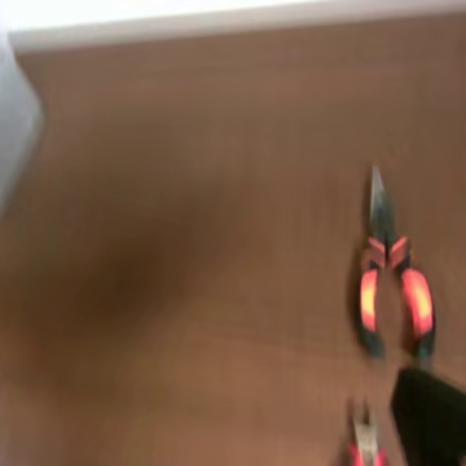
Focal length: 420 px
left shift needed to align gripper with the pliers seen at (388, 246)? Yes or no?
no

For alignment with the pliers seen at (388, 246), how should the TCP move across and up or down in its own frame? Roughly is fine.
right 16 cm and down 8 cm

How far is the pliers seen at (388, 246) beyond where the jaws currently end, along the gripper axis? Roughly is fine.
approximately 23 cm

